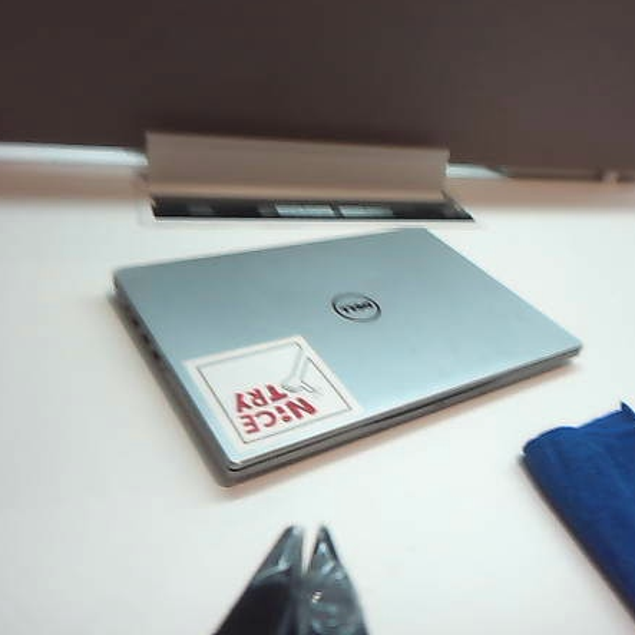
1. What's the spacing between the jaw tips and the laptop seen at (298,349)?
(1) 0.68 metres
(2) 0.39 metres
2
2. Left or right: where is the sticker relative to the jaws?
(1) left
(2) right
1
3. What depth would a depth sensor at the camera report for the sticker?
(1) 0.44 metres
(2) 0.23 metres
1
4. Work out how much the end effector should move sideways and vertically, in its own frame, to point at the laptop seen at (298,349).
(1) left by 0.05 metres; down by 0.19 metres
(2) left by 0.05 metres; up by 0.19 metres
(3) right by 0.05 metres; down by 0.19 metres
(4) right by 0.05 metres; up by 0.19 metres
1
